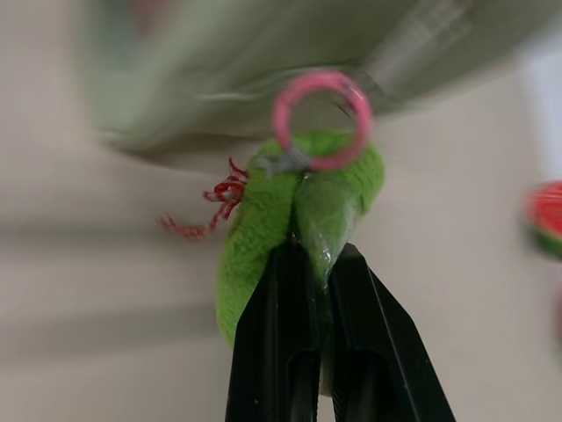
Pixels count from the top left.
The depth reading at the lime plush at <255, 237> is 90 mm.
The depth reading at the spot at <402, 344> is 62 mm.
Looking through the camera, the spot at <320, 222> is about 80 mm away.
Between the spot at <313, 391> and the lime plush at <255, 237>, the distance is 39 mm.
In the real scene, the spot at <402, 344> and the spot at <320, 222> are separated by 31 mm, point to point.
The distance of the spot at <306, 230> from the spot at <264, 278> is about 15 mm.
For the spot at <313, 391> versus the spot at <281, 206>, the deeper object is the spot at <281, 206>.
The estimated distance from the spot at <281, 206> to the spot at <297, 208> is 5 mm.
